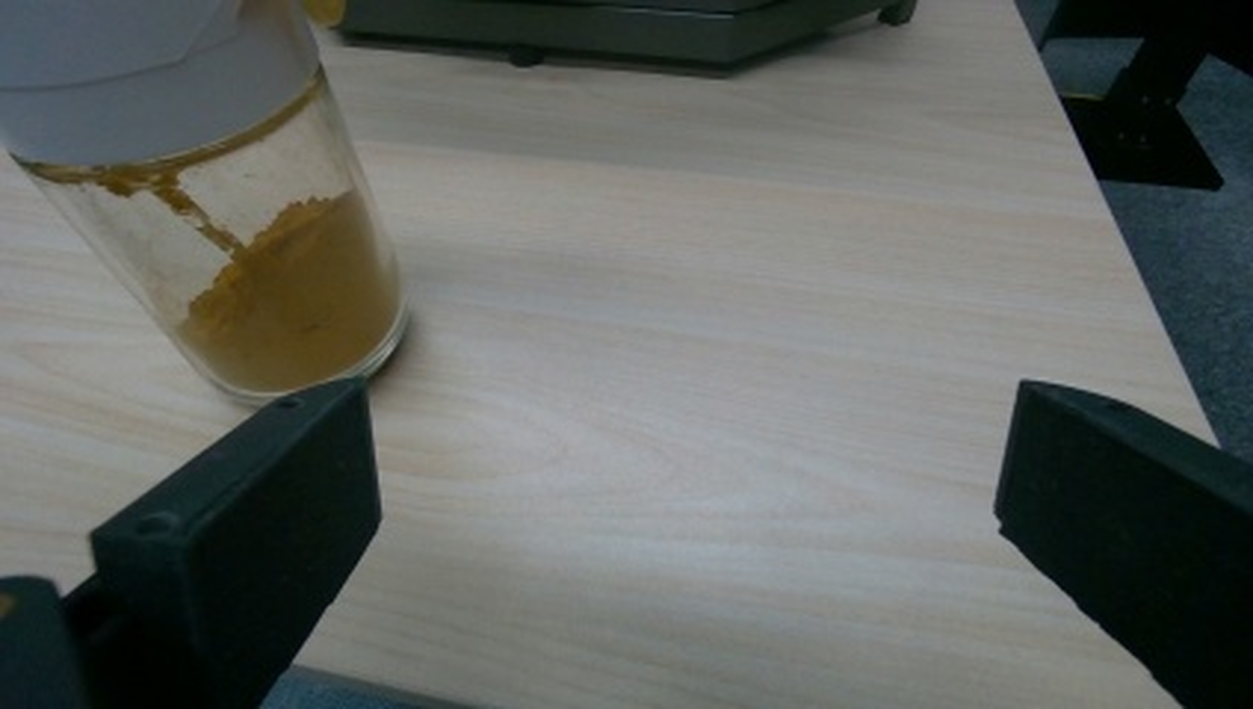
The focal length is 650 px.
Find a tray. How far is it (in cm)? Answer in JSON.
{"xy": [622, 31], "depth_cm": 26.5}
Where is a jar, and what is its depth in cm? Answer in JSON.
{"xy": [223, 223], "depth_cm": 11.6}
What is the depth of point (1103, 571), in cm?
7.4
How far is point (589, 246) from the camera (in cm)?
20.1
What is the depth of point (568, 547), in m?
0.135
